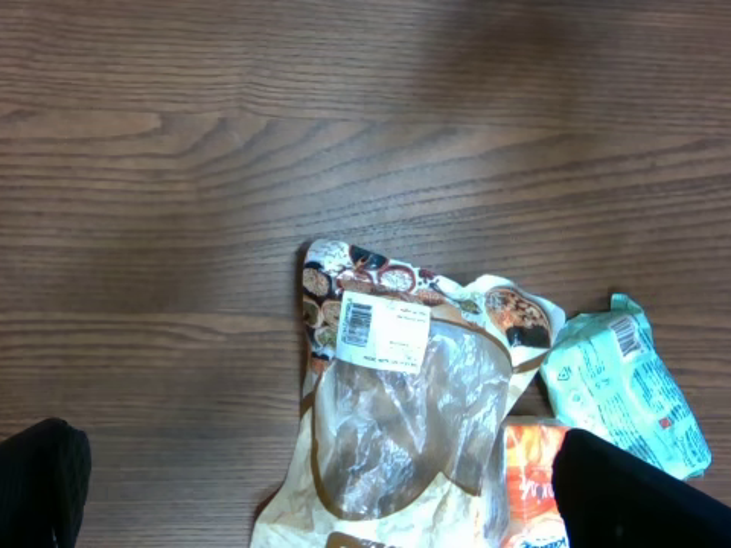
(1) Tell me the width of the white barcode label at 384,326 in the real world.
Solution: ~48 millimetres
